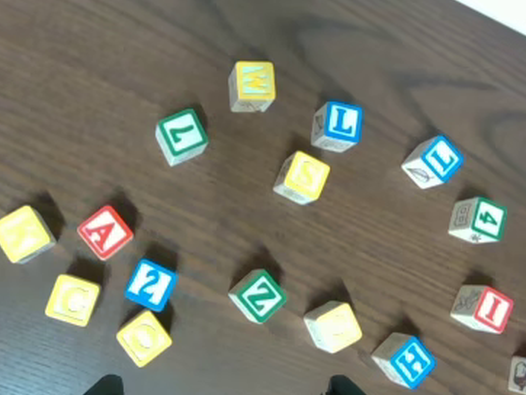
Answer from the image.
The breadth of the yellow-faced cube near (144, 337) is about 2.9 cm.
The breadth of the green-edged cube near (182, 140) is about 3.5 cm.
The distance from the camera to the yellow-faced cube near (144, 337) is 33.6 cm.
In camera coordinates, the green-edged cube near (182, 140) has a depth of 35.2 cm.
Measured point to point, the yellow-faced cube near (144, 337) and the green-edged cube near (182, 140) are 14.7 cm apart.
